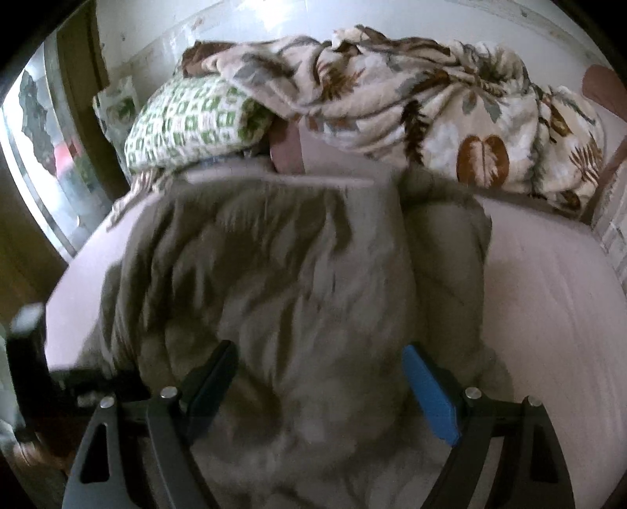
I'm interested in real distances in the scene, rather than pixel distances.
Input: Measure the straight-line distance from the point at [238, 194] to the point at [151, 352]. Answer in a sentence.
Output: The distance is about 5.6 in.
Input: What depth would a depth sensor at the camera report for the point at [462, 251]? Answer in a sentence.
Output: The depth is 7.7 in.
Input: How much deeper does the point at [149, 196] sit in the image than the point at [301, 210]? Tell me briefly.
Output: About 13.8 in.
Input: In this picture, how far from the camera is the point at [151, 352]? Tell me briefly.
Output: 6.0 in or so.
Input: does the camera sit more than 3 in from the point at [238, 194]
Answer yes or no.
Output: Yes.
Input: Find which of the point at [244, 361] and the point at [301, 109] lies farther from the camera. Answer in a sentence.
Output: The point at [301, 109] lies farther out.
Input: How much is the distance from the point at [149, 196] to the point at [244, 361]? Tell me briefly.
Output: About 24.5 in.
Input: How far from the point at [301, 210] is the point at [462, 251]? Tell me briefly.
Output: Estimated: 5.9 in.
